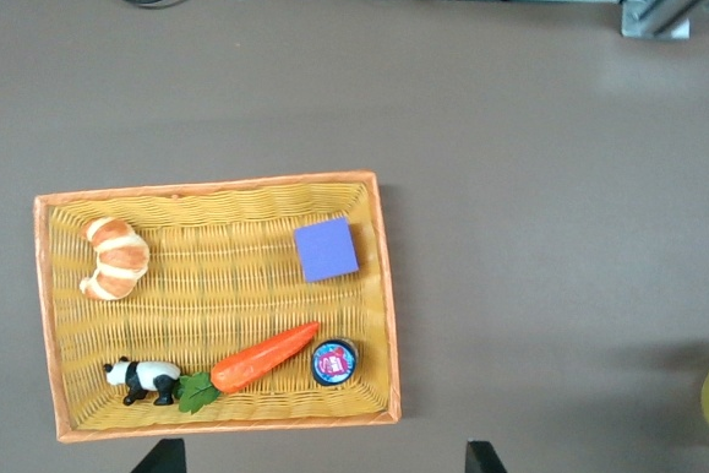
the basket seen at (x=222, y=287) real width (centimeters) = 28
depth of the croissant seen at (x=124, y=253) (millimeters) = 544
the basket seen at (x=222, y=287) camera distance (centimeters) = 59
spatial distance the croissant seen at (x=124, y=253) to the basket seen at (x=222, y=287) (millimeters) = 117
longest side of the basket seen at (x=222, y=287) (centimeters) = 40
